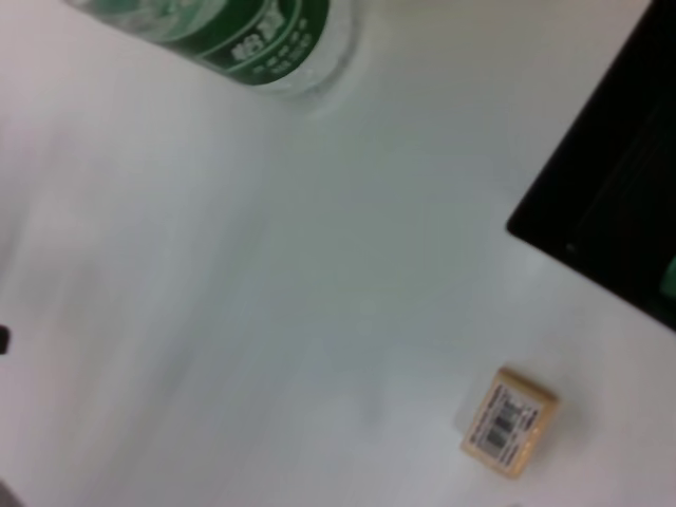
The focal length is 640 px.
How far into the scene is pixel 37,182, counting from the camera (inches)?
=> In camera coordinates, pixel 37,182 has a depth of 13.3 inches.
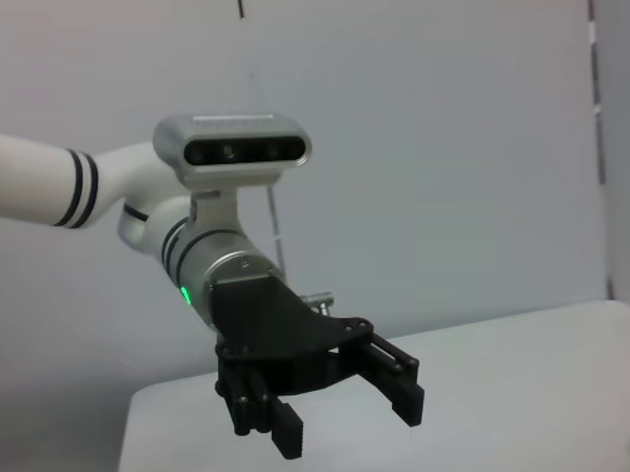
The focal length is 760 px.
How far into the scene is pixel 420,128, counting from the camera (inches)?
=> In camera coordinates, pixel 420,128 has a depth of 35.5 inches.
